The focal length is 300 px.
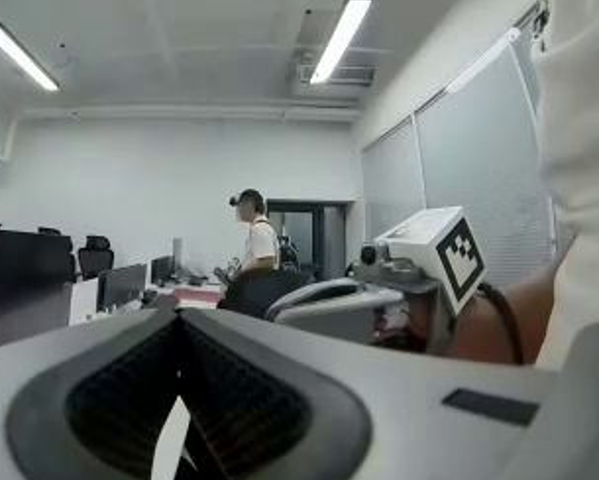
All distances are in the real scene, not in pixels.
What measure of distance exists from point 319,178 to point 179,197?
6.026 ft

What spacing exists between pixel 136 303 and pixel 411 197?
2.506m

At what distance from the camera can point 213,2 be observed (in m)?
2.291

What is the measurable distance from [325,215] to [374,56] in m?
2.155

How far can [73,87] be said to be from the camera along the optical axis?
9.837ft

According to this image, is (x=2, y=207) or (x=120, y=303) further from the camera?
(x=2, y=207)

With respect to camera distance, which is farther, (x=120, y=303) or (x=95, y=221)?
(x=95, y=221)

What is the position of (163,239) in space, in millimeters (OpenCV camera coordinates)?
(-1644, 44, 3474)

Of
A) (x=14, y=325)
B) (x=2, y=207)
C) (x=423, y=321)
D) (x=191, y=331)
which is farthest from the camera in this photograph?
(x=2, y=207)

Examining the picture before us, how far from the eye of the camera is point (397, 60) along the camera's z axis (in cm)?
280.0

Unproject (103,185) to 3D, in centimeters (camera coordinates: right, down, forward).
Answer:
(-249.7, -61.2, 322.2)

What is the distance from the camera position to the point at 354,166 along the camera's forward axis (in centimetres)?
409.9

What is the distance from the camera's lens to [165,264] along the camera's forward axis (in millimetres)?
2962

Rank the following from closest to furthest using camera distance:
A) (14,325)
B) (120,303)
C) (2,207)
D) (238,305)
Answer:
(14,325)
(238,305)
(120,303)
(2,207)

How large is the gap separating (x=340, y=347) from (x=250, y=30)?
3.690 meters

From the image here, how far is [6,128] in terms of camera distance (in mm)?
2745

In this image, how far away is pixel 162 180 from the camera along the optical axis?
3435 mm

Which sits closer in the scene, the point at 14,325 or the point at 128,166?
the point at 14,325

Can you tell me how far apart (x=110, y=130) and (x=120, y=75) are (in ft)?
2.694

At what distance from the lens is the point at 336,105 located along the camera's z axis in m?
3.726

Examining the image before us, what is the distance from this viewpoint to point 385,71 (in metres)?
3.056

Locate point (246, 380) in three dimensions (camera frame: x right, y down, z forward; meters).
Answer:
(-0.013, 0.040, 0.085)

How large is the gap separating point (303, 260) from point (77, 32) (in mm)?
4190
